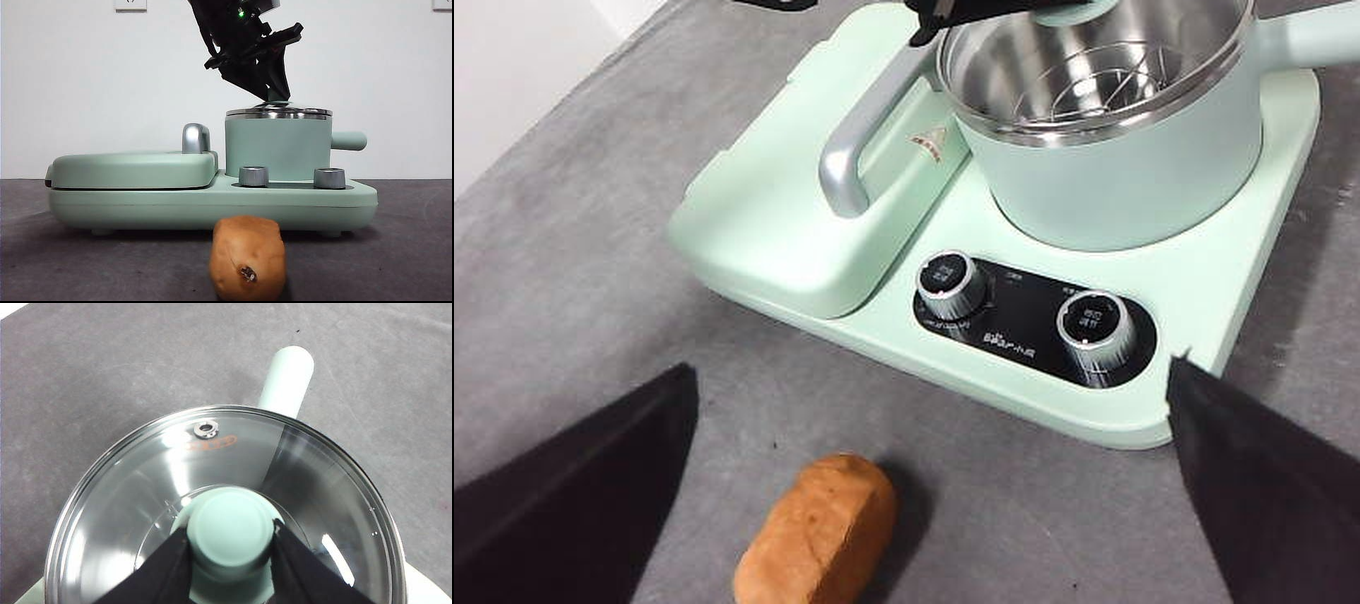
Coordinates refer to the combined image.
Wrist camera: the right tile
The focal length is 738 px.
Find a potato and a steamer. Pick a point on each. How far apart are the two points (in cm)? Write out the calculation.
Potato: at (817, 532), depth ~ 35.0 cm
Steamer: at (1118, 170), depth ~ 34.1 cm
Difference in the image plane ~ 22.0 cm
Depth difference = 35.0 - 34.1 = 0.9 cm
Distance = sqrt(difference in the image plane**2 + depth difference**2) = sqrt(22.0**2 + 0.9**2) = 22.0 cm
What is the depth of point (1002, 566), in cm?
35.5
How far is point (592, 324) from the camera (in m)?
0.597
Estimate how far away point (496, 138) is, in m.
1.403
